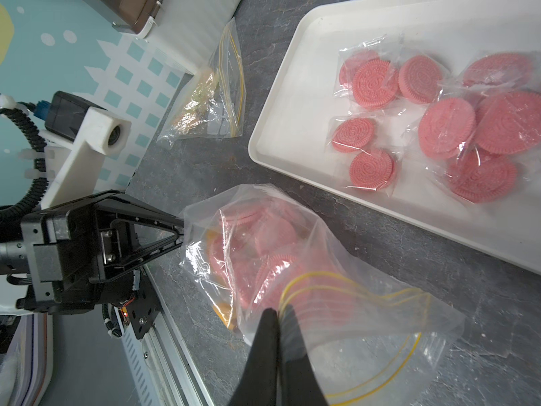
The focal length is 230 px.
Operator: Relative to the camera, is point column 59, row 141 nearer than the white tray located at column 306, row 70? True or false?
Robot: true
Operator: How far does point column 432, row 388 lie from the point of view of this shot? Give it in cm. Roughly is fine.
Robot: 18cm
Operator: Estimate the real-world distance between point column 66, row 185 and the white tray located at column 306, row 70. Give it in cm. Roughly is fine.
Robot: 31cm
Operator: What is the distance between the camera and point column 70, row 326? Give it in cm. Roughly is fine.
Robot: 59cm
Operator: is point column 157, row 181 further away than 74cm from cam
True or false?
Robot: false
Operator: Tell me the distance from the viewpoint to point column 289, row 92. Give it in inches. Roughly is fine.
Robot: 13in
